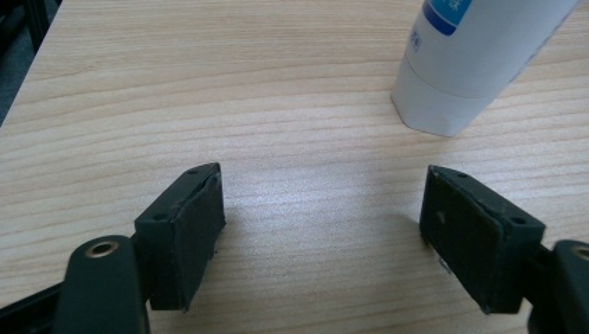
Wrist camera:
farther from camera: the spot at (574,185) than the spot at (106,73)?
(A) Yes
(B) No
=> (B) No
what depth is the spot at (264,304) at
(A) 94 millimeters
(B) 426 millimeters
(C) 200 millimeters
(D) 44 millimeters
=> (A) 94 millimeters
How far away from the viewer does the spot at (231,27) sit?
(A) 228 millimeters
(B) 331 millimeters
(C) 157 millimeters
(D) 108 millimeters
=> (C) 157 millimeters
